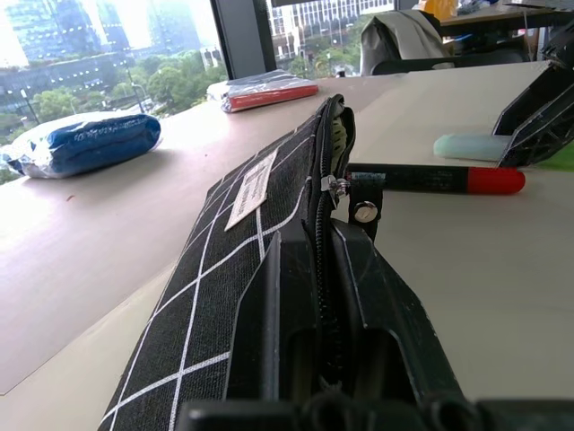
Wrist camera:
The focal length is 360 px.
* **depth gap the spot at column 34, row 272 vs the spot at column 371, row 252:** 17.1 centimetres.
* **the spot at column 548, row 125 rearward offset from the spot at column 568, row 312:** 7.8 centimetres.
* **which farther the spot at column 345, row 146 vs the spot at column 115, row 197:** The spot at column 115, row 197.
